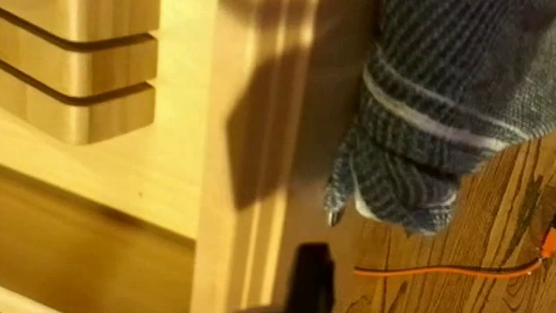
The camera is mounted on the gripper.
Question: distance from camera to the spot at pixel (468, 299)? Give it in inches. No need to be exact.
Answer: 45

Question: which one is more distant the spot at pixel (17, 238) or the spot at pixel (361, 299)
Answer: spot at pixel (361, 299)

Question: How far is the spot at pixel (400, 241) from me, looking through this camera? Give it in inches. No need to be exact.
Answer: 46

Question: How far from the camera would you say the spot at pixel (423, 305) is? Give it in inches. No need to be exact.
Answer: 47

